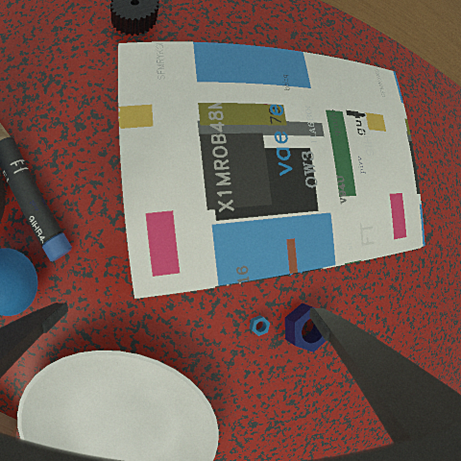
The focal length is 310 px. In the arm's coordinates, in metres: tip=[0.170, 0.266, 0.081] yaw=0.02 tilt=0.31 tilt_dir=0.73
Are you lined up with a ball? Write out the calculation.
Ball: pixel (6, 281)
Spot straight below the gripper: (167, 285)
Offset right in the picture ≈ -0.098 m
Offset up in the picture ≈ 0.006 m
Picture right, in the arm's axes = (cos(yaw), sin(yaw)) = (cos(0.02), sin(0.02)) = (1.000, 0.020)
Picture up, in the arm's axes = (-sin(yaw), cos(yaw)) = (-0.020, 1.000)
Move = offset right * picture right + offset up * picture up = -0.098 * (1.000, 0.020) + 0.006 * (-0.020, 1.000) = (-0.098, 0.004) m
New position = tip + move = (0.170, 0.266) + (-0.098, 0.004) = (0.072, 0.270) m
Distance to move = sqrt((-0.098)^2 + 0.004^2) = 0.098 m
Lined up (within 0.02 m)? 0.098 >= 0.02, so no
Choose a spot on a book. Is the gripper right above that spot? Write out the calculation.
Book: pixel (259, 164)
Spot straight below the gripper: (167, 285)
Offset right in the picture ≈ 0.054 m
Offset up in the picture ≈ 0.080 m
Picture right, in the arm's axes = (cos(yaw), sin(yaw)) = (cos(0.02), sin(0.02)) = (1.000, 0.020)
Picture up, in the arm's axes = (-sin(yaw), cos(yaw)) = (-0.020, 1.000)
Move = offset right * picture right + offset up * picture up = 0.054 * (1.000, 0.020) + 0.080 * (-0.020, 1.000) = (0.052, 0.081) m
New position = tip + move = (0.170, 0.266) + (0.052, 0.081) = (0.222, 0.347) m
Distance to move = sqrt(0.052^2 + 0.081^2) = 0.096 m
Lined up (within 0.02 m)? 0.096 >= 0.02, so no
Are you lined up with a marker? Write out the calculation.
Marker: pixel (27, 192)
Spot straight below the gripper: (167, 285)
Offset right in the picture ≈ -0.094 m
Offset up in the picture ≈ 0.060 m
Picture right, in the arm's axes = (cos(yaw), sin(yaw)) = (cos(0.02), sin(0.02)) = (1.000, 0.020)
Picture up, in the arm's axes = (-sin(yaw), cos(yaw)) = (-0.020, 1.000)
Move = offset right * picture right + offset up * picture up = -0.094 * (1.000, 0.020) + 0.060 * (-0.020, 1.000) = (-0.095, 0.058) m
New position = tip + move = (0.170, 0.266) + (-0.095, 0.058) = (0.075, 0.324) m
Distance to move = sqrt((-0.095)^2 + 0.058^2) = 0.111 m
Lined up (within 0.02 m)? 0.111 >= 0.02, so no
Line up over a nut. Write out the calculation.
Nut: pixel (262, 328)
Spot straight below the gripper: (167, 285)
Offset right in the picture ≈ 0.070 m
Offset up in the picture ≈ -0.034 m
Picture right, in the arm's axes = (cos(yaw), sin(yaw)) = (cos(0.02), sin(0.02)) = (1.000, 0.020)
Picture up, in the arm's axes = (-sin(yaw), cos(yaw)) = (-0.020, 1.000)
Move = offset right * picture right + offset up * picture up = 0.070 * (1.000, 0.020) + (-0.034) * (-0.020, 1.000) = (0.071, -0.033) m
New position = tip + move = (0.170, 0.266) + (0.071, -0.033) = (0.241, 0.233) m
Distance to move = sqrt(0.071^2 + (-0.033)^2) = 0.078 m
Already lined up (within 0.02 m)? 0.078 >= 0.02, so no
